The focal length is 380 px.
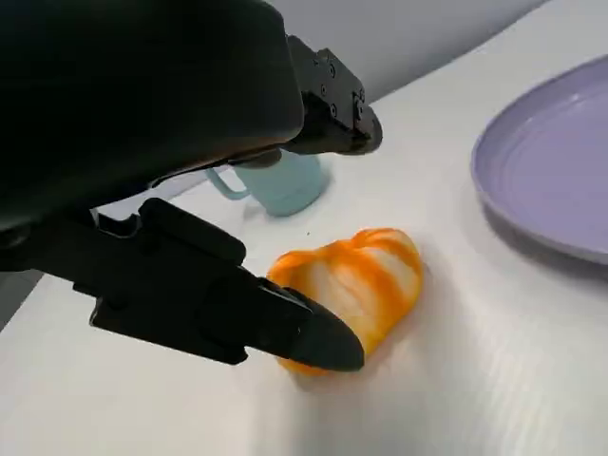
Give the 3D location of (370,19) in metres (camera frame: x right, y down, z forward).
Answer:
(0.070, -0.238, 0.419)

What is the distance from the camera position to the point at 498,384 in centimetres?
16.0

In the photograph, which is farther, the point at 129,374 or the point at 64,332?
the point at 64,332

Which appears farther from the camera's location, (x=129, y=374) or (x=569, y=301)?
(x=129, y=374)

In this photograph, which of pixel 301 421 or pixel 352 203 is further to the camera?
pixel 352 203

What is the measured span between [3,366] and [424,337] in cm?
49.4

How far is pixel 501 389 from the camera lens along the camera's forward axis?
0.158m

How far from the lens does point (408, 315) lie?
0.208 m

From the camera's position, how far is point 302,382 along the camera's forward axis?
0.694 feet

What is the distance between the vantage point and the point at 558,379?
150mm

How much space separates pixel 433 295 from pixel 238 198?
10.23 inches

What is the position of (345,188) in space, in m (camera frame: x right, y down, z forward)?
(0.033, -0.037, 0.338)

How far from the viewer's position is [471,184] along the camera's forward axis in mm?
260

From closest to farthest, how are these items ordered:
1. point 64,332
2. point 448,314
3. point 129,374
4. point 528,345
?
point 528,345 → point 448,314 → point 129,374 → point 64,332

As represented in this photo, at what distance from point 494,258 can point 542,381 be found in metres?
0.072

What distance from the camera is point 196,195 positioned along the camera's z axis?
51.9cm

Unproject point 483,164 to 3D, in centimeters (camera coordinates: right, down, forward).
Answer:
(10.7, -4.0, 23.0)

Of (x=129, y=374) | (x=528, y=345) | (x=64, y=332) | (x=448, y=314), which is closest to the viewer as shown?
(x=528, y=345)

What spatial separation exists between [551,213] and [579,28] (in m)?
0.258

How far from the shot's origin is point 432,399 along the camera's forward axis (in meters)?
0.168

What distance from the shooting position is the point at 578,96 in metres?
0.249

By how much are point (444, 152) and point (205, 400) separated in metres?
0.256

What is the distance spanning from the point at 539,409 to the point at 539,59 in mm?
319
